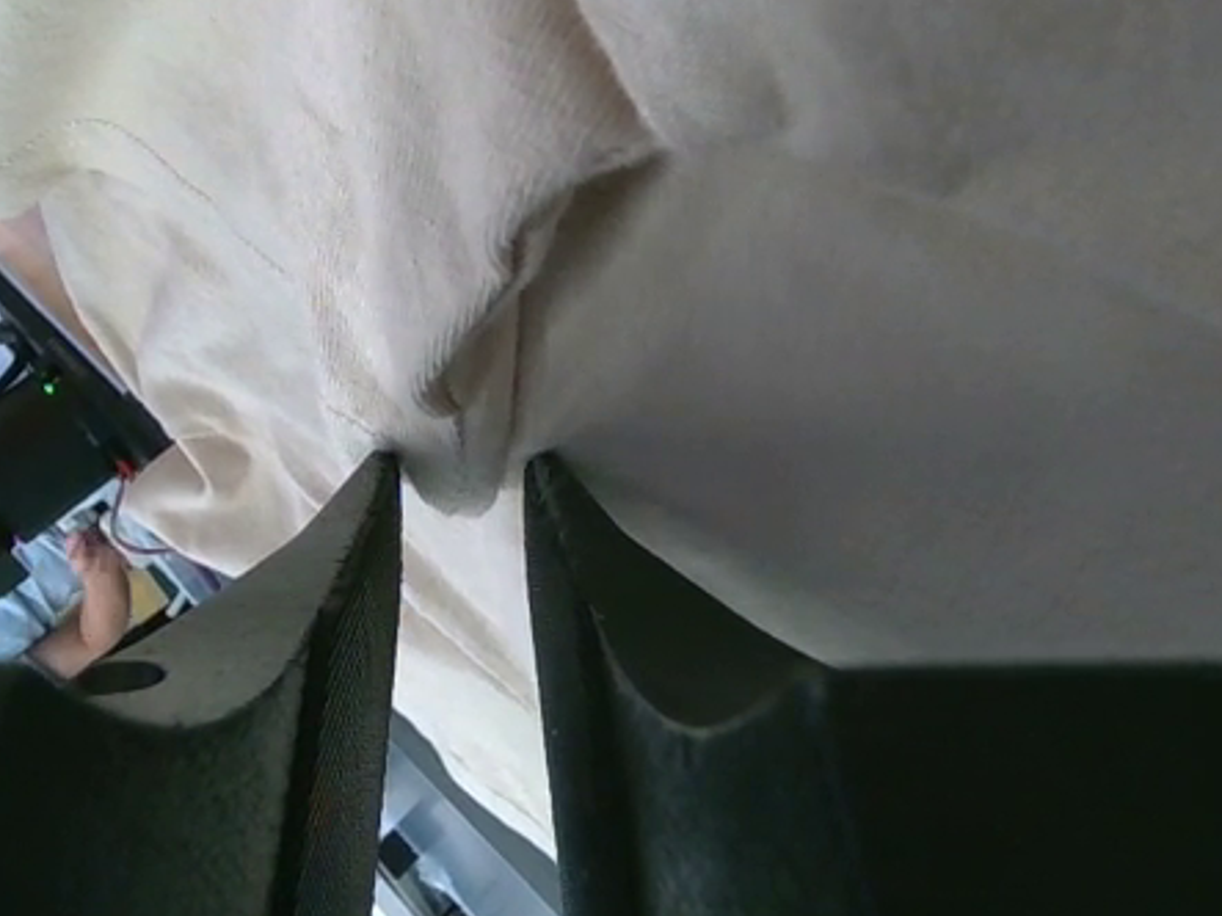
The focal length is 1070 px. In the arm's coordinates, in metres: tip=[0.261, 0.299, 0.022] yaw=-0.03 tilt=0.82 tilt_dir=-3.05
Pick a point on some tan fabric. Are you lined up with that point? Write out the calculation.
Tan fabric: at (486, 360)
Spot straight below the gripper: (465, 469)
Error right in the picture: about 0.001 m
Error up in the picture: about 0.026 m
Picture right, in the arm's axes = (cos(yaw), sin(yaw)) = (cos(-0.03), sin(-0.03)) = (1.000, -0.030)
Picture up, in the arm's axes = (-sin(yaw), cos(yaw)) = (0.030, 1.000)
Move = error right * picture right + error up * picture up = 0.001 * (1.000, -0.030) + 0.026 * (0.030, 1.000) = (0.002, 0.026) m
New position = tip + move = (0.261, 0.299) + (0.002, 0.026) = (0.263, 0.325) m
Length of the move = sqrt(0.002^2 + 0.026^2) = 0.026 m
Lined up (within 0.02 m)? 0.026 >= 0.02, so no
